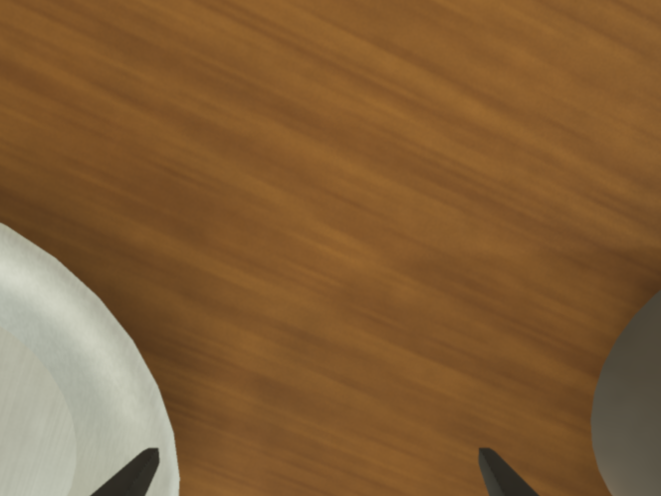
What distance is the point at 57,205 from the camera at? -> 0.166 metres
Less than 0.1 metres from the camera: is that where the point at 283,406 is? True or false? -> False
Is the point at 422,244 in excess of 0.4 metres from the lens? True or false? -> False
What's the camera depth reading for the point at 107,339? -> 0.154 metres
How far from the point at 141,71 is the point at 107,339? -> 0.072 metres
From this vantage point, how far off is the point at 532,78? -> 0.159 metres
